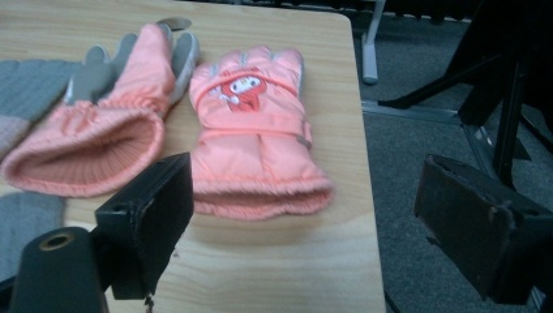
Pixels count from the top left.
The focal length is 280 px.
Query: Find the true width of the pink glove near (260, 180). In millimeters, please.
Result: About 77 mm
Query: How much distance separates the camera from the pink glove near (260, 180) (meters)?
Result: About 0.165 m
